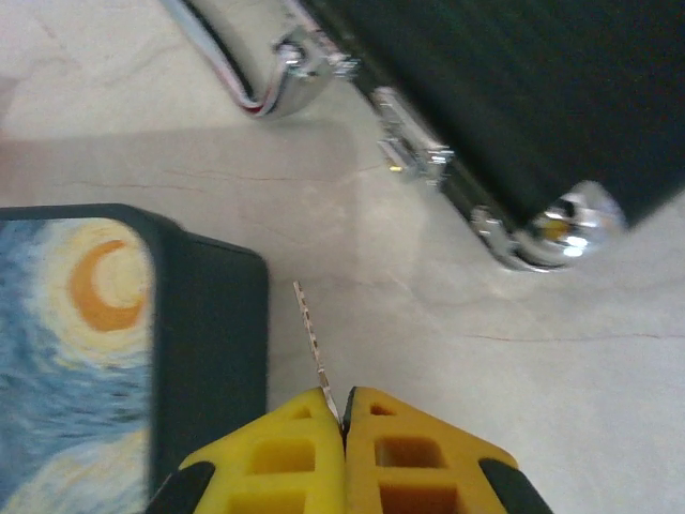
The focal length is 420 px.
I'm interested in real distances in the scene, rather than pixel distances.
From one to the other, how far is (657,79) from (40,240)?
0.14 meters

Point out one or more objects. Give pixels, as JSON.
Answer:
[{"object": "key", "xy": [309, 332]}]

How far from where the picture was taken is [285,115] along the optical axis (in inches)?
6.55

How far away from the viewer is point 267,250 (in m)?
0.17

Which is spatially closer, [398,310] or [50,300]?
[50,300]

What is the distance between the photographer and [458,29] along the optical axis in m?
0.09

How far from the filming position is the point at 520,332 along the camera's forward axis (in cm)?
14.6

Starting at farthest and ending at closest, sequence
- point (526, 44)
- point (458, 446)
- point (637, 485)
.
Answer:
point (637, 485) > point (526, 44) > point (458, 446)

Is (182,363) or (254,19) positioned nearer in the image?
(182,363)

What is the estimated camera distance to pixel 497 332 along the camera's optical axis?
0.15m

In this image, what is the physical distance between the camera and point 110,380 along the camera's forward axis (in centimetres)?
8.9

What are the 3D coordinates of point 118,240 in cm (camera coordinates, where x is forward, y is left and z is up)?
(9.2, 4.8, 0.4)

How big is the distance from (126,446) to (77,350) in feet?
0.08

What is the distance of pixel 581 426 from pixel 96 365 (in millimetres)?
147

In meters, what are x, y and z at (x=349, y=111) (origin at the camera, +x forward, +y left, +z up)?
(0.164, -0.005, 0.057)

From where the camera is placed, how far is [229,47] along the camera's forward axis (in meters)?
0.17

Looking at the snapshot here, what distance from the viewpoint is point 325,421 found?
0.250 ft

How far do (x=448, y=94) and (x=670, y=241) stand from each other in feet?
0.34
